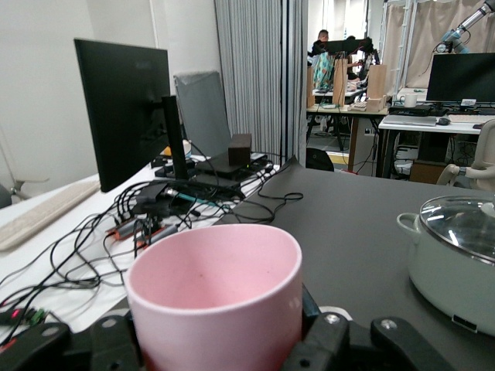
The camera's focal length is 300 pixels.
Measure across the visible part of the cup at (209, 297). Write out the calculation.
True size: about 6.0 cm
Edges: (128, 297), (301, 297)
Size in pixels = 301 - 128 = 173 px
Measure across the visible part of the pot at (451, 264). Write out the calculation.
True size: about 20.8 cm
Edges: (445, 196), (445, 313)
Size in pixels = 313 - 196 = 117 px
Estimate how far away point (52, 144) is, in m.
2.089
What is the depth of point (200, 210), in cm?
87.1
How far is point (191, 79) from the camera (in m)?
2.166
